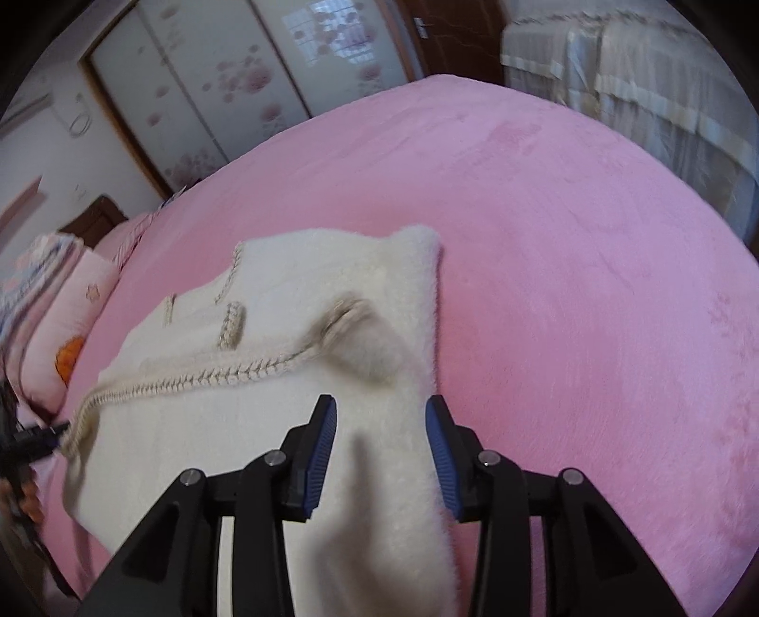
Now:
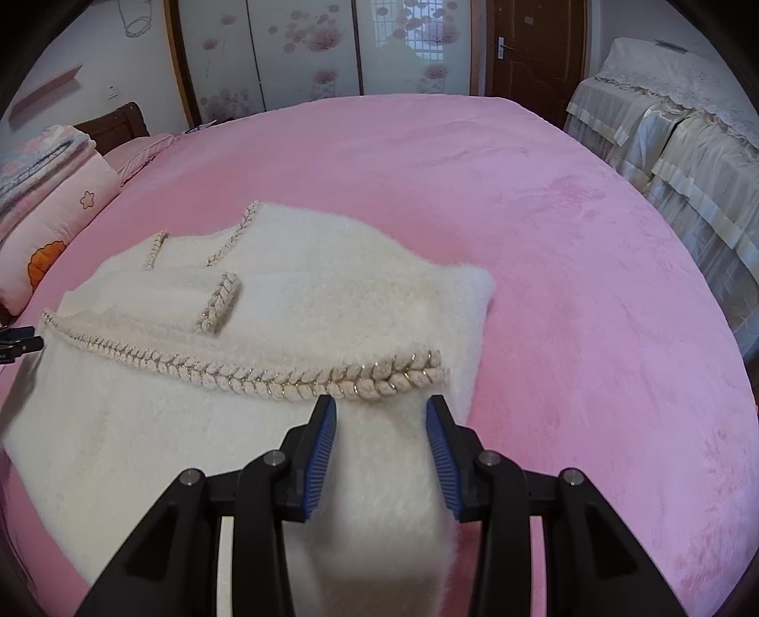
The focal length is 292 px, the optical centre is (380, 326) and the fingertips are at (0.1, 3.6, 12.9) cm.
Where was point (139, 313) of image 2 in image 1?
[169, 355]
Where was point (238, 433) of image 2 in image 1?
[261, 413]
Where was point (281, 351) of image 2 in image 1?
[281, 341]
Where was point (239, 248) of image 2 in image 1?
[236, 283]
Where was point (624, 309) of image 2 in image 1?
[571, 214]
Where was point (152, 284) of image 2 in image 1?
[175, 333]
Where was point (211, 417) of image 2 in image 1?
[240, 407]
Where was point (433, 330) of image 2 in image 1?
[389, 283]
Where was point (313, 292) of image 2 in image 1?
[297, 293]
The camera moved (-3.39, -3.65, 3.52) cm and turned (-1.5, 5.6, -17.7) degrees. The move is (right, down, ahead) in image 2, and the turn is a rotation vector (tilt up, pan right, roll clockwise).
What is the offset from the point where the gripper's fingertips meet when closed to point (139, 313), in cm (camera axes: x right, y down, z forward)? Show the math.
Match in image 1: (169, 355)
Lens distortion: too large to triangulate
Depth by eye ≈ 19.2 cm
Right of the camera ≈ -21.3 cm
Down from the camera ≈ -1.2 cm
From the fingertips = (right, down, depth) − fingertips = (-21.3, -1.2, 19.2) − (0.1, 3.6, 12.9) = (-21.4, -4.8, 6.3) cm
Between the fingers? no
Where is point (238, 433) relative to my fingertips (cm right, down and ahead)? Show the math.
Match in image 1: (261, 413)
Lens distortion: too large to triangulate
Depth by eye ≈ 13.6 cm
Right of the camera ≈ -7.6 cm
Down from the camera ≈ 5.7 cm
From the fingertips = (right, down, depth) − fingertips = (-7.6, 5.7, 13.6) − (0.1, 3.6, 12.9) = (-7.7, 2.1, 0.7) cm
Between the fingers? no
